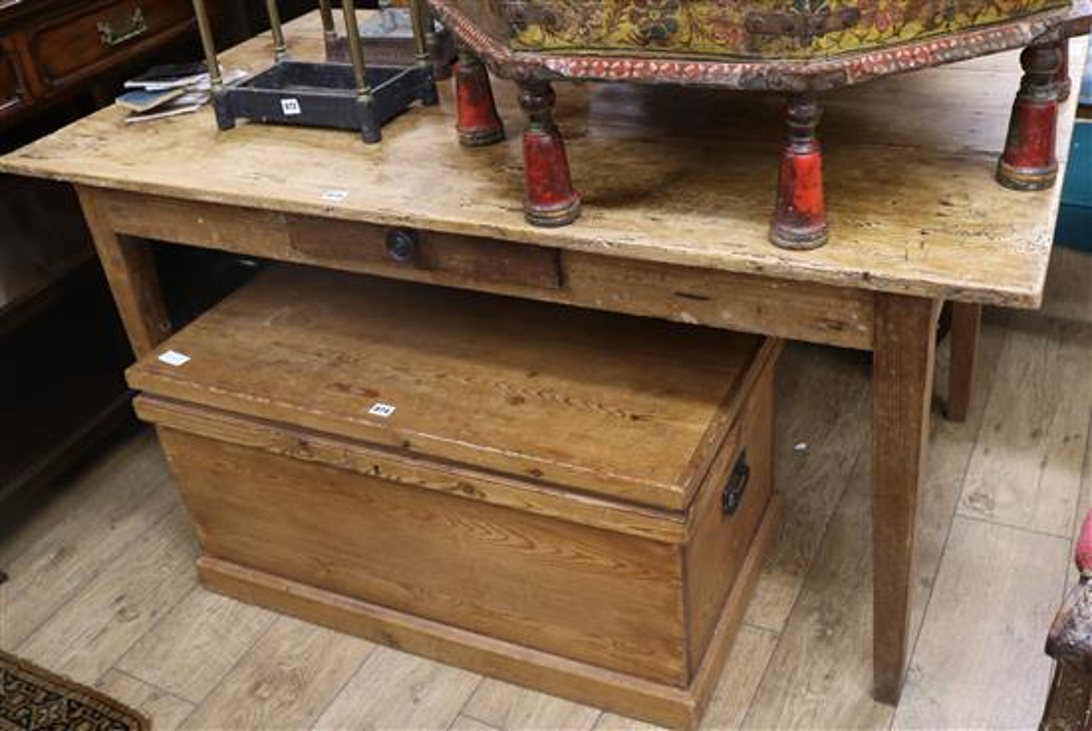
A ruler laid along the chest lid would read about 1.00 m.
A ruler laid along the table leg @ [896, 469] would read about 0.60 m.
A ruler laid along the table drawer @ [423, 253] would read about 0.43 m.
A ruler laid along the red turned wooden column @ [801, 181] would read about 0.22 m.
